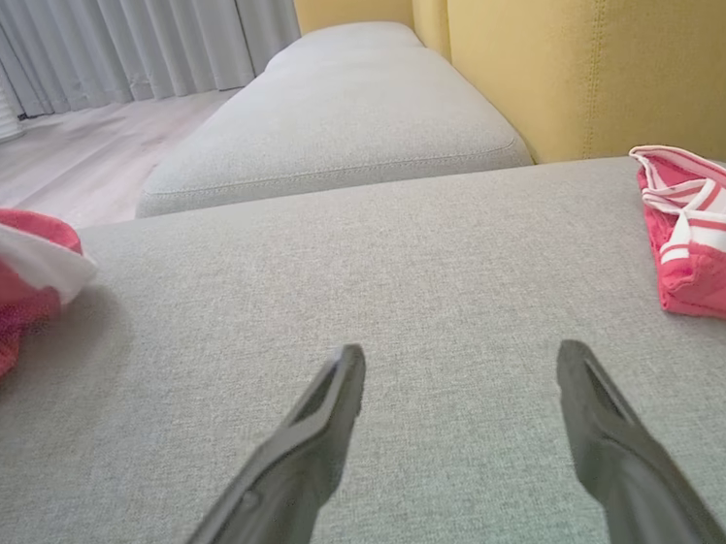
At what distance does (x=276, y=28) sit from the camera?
360.8 centimetres

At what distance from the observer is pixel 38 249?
0.266m

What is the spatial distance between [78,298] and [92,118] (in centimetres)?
358.6

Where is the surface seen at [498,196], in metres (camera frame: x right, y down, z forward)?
(0.109, -0.062, 0.381)

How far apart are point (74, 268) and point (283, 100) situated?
70.6 cm

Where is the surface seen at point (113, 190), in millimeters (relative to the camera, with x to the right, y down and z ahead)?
(-889, -287, 1950)

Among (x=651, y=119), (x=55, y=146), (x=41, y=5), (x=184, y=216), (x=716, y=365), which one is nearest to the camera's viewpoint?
(x=716, y=365)

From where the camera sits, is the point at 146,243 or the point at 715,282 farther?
the point at 146,243

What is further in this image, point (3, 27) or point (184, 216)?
point (3, 27)

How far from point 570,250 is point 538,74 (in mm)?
474

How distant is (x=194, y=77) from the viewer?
3.759 m

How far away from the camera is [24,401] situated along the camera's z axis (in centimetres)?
25.1

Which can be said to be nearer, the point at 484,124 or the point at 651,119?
the point at 651,119

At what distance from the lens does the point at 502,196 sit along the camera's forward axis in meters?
0.380

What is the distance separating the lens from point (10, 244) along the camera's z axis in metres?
0.254

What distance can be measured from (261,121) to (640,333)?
2.343ft

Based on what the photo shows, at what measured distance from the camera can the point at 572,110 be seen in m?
0.586

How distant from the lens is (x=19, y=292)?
265 mm

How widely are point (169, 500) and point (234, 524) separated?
0.469ft

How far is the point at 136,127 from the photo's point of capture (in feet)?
9.758

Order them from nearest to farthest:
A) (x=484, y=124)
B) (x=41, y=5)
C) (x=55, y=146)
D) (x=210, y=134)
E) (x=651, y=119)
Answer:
(x=651, y=119) → (x=484, y=124) → (x=210, y=134) → (x=55, y=146) → (x=41, y=5)

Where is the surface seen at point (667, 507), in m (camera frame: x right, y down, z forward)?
(0.042, 0.033, 0.057)

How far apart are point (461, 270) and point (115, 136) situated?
9.772ft
